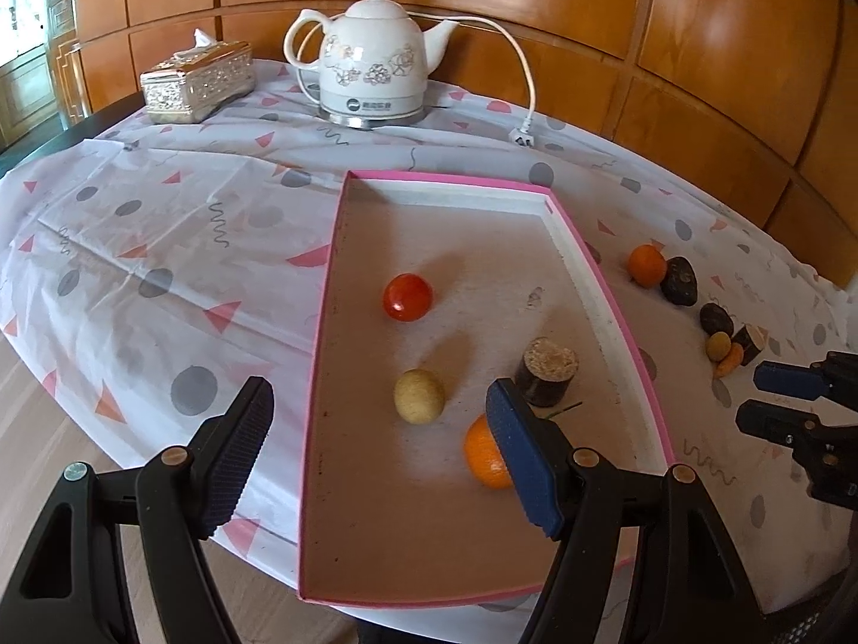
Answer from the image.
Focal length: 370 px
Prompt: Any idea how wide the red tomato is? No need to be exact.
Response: About 30 millimetres.

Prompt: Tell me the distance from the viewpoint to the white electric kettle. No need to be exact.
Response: About 386 millimetres.

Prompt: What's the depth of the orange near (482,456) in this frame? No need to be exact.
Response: About 146 millimetres.

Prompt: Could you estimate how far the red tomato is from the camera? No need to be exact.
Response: About 214 millimetres.

